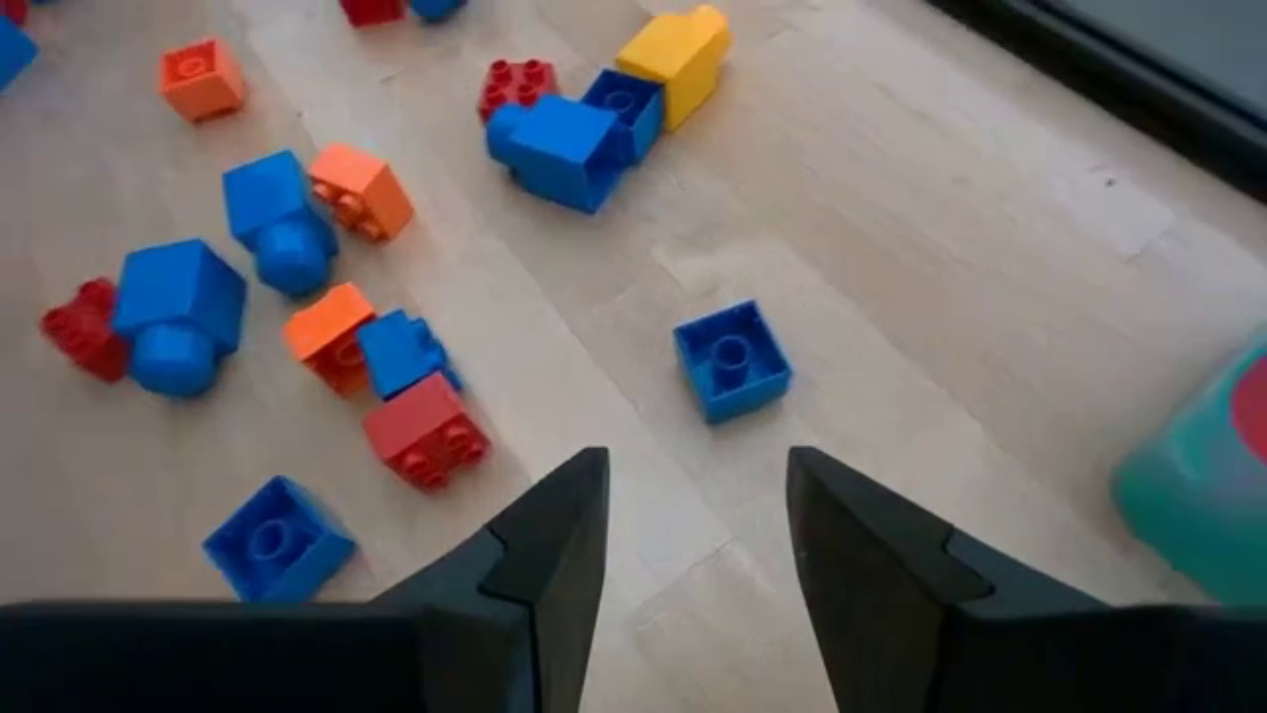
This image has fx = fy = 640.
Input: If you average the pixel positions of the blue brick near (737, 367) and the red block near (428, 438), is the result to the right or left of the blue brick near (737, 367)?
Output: Left.
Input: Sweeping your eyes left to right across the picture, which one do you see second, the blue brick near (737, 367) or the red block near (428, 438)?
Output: The blue brick.
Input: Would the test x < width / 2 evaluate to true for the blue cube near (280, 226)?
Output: Yes.
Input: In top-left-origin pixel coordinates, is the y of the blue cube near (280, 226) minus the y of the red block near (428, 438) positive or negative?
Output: Negative.
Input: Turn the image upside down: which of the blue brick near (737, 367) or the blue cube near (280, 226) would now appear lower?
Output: The blue cube.
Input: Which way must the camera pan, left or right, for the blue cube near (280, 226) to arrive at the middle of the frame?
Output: Left.
